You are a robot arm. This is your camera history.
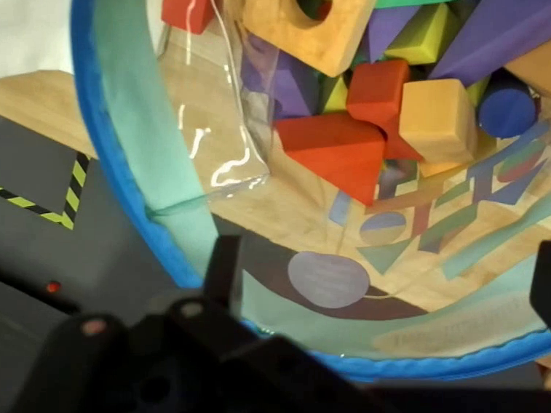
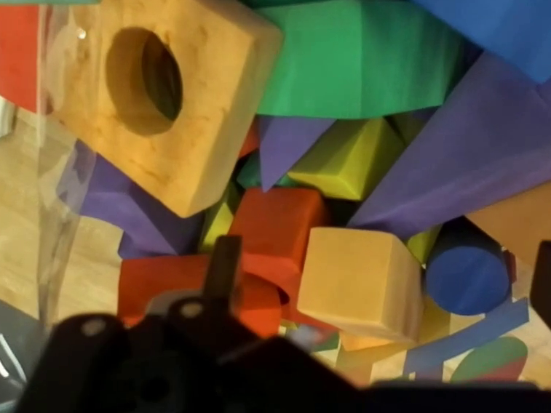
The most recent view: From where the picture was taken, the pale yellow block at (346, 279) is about 216 millimetres away.
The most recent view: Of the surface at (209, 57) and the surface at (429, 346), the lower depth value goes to the surface at (209, 57).
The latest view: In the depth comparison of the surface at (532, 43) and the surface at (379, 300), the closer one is the surface at (532, 43).
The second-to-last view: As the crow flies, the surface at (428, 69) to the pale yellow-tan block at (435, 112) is 51 millimetres.
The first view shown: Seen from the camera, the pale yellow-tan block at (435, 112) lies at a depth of 343 millimetres.
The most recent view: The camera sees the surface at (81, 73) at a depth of 200 millimetres.
